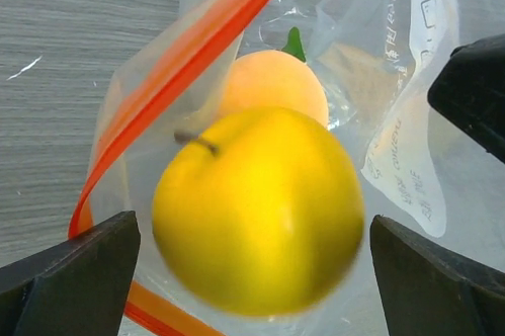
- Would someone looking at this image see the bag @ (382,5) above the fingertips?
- Yes.
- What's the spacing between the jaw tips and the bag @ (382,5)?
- 0.309m.
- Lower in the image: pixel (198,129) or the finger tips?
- The finger tips.
